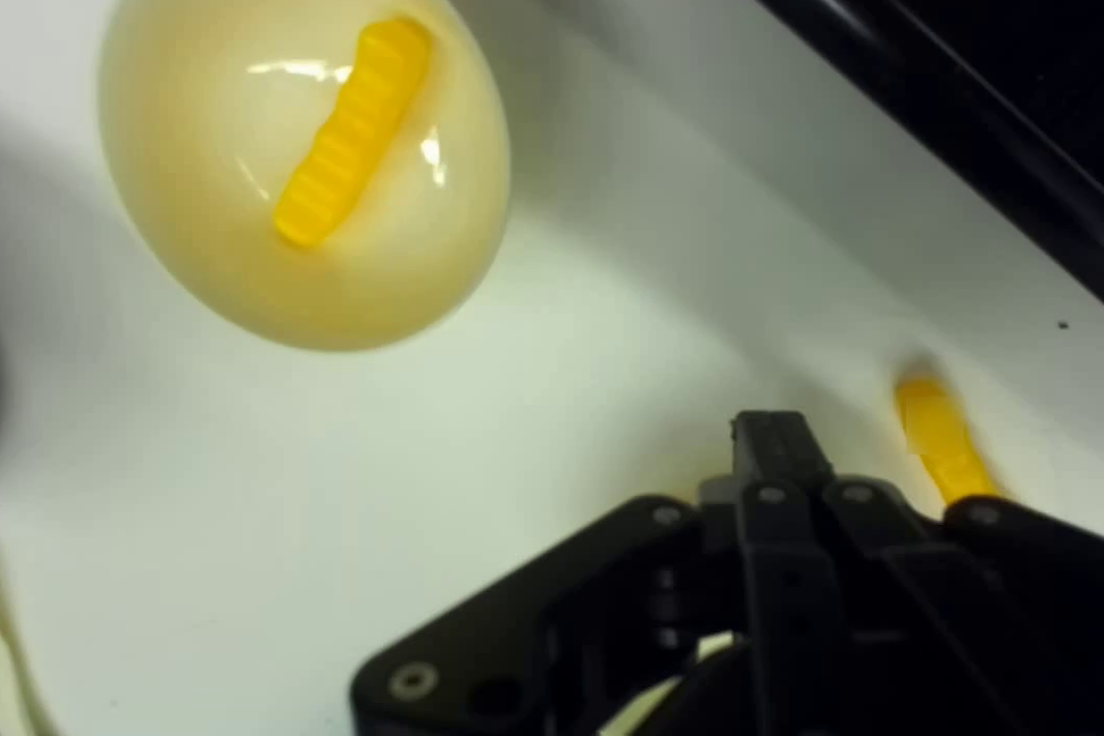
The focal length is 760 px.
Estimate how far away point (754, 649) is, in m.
0.084
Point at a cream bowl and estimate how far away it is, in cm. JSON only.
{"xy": [190, 198], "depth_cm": 16.2}
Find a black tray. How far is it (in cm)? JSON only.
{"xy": [1018, 177], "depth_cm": 13.6}
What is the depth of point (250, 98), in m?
0.165
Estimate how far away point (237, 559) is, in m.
0.232
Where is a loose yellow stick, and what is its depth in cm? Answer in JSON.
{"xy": [939, 436], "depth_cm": 18.0}
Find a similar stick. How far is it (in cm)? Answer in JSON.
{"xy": [349, 137], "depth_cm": 16.2}
